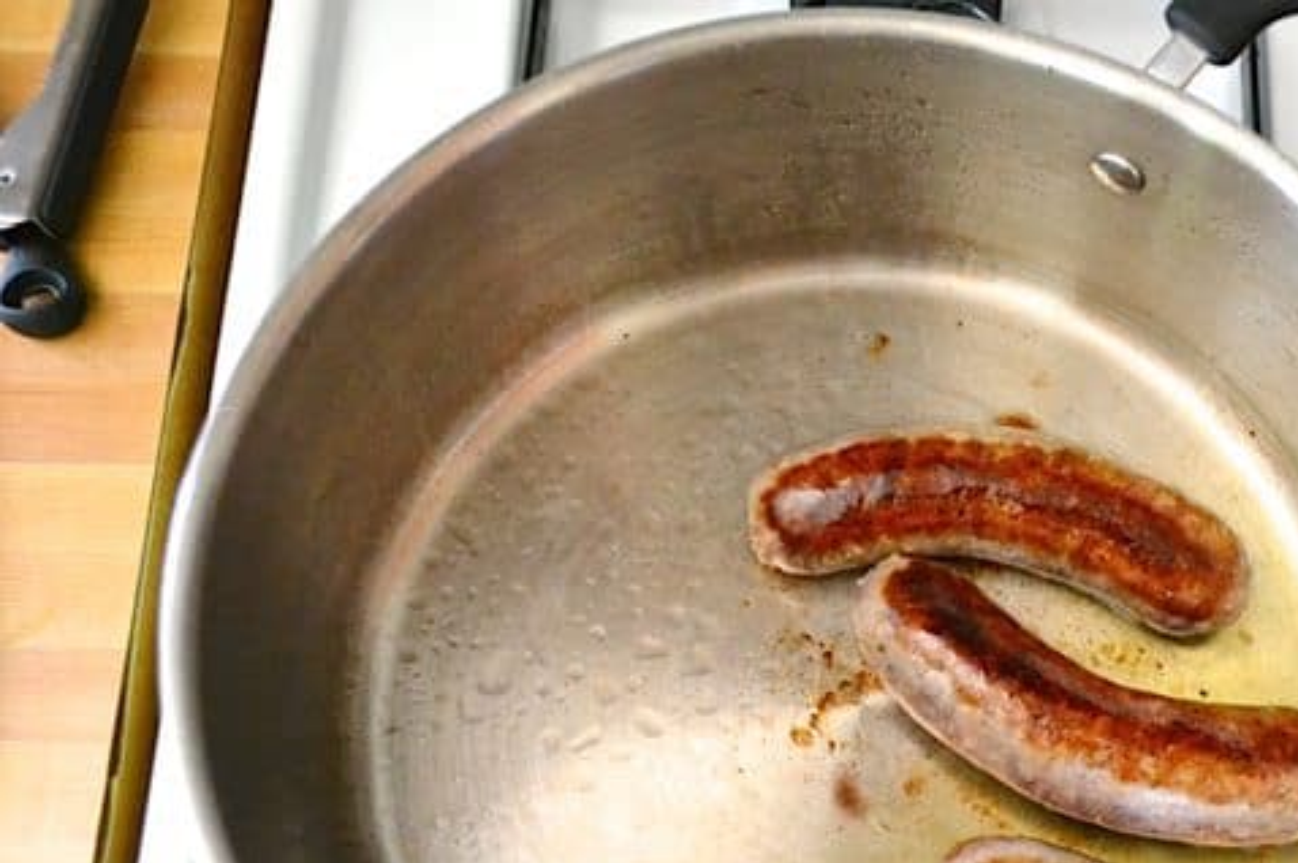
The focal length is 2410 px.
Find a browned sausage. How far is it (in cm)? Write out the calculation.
Pixel: (1000, 519)
Edges: (756, 481), (1245, 563)
Size in the image = sqrt((1245 - 756)**2 + (563 - 481)**2) = 496 px
Real size ~ 12.6 cm
Depth = focal length * real size / size in the image = 2410 * 12.6 / 496 = 61.2 cm
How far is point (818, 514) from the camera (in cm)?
61.3
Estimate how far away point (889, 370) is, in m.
0.66
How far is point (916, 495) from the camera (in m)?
0.61
